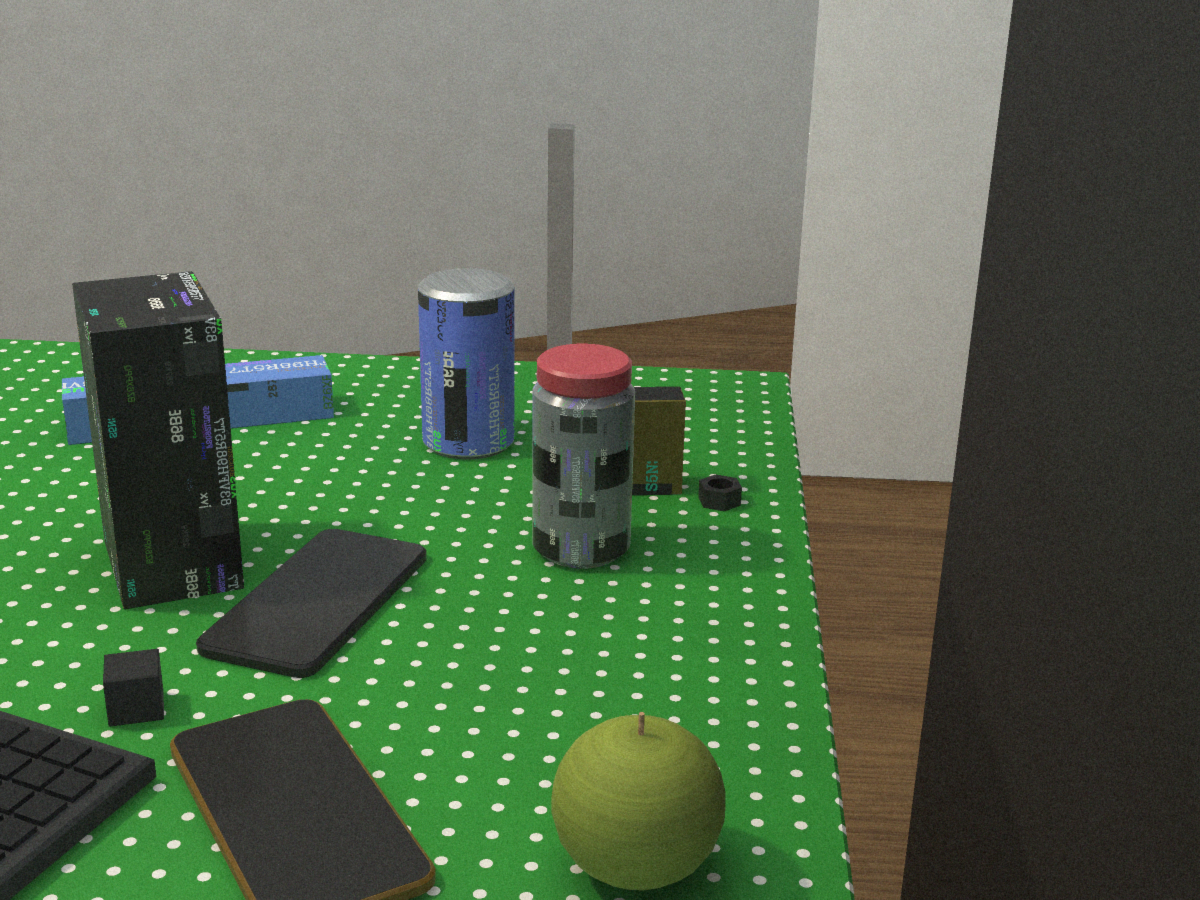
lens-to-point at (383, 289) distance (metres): 3.705
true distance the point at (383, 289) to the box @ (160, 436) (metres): 2.907
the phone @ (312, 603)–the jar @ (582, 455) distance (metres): 0.176
